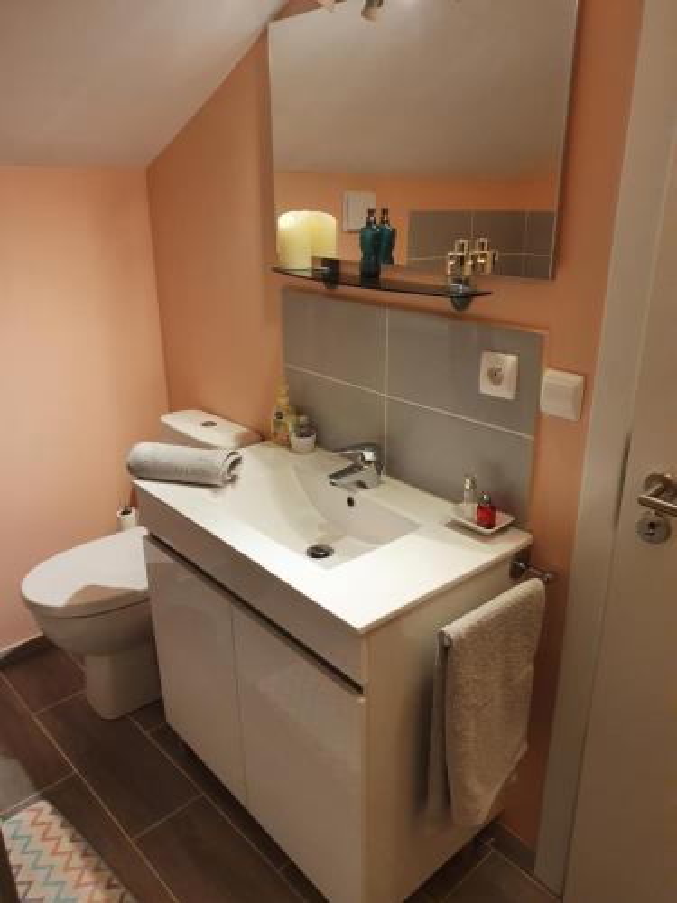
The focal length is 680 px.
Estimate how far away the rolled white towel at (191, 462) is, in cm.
164.4
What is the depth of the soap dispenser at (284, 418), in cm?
187.2
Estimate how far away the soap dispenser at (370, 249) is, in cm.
150.0
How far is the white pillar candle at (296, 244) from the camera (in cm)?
167.9
